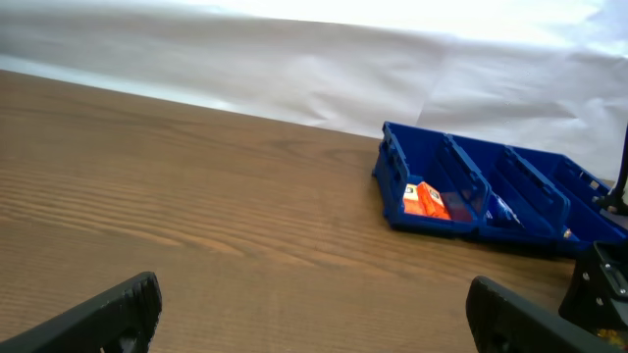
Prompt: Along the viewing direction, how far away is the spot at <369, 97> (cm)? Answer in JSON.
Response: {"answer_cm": 58.1}

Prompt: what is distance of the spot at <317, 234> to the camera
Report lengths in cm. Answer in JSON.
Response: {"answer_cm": 36.8}

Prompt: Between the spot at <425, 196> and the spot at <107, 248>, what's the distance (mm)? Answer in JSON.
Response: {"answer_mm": 363}

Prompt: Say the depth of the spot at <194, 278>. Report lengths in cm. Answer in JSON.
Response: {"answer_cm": 28.8}

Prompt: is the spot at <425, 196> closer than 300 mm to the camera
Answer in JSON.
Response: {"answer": false}

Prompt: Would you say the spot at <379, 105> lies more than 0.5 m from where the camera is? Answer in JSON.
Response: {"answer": true}

